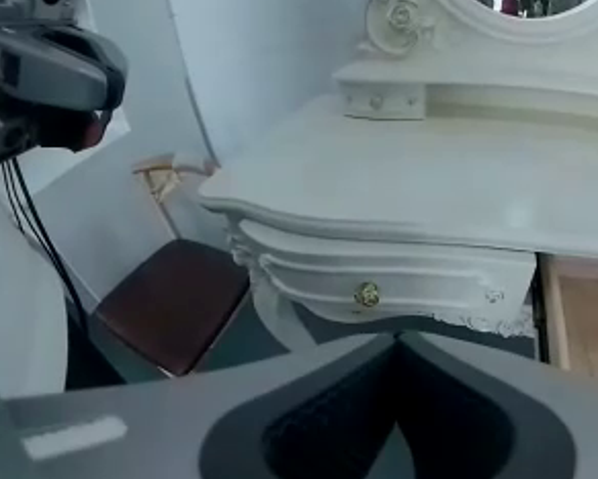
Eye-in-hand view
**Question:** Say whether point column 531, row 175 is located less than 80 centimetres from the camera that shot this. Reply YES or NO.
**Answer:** YES

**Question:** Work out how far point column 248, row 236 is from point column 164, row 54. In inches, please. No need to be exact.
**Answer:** 32

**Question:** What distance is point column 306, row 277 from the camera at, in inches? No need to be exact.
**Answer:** 17

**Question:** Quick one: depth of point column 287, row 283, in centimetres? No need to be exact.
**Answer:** 48

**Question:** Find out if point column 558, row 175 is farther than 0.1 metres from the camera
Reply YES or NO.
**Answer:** YES

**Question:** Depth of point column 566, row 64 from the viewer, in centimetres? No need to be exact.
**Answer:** 38

